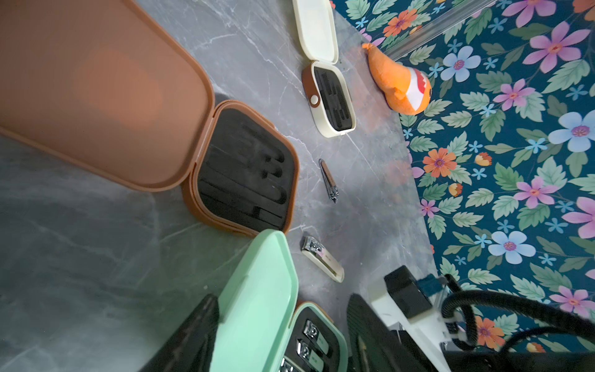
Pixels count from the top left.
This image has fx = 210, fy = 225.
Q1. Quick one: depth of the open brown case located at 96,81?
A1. Depth: 116 mm.

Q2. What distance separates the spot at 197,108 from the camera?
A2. Roughly 157 mm.

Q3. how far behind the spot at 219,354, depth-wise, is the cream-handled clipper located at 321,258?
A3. My estimate is 146 mm.

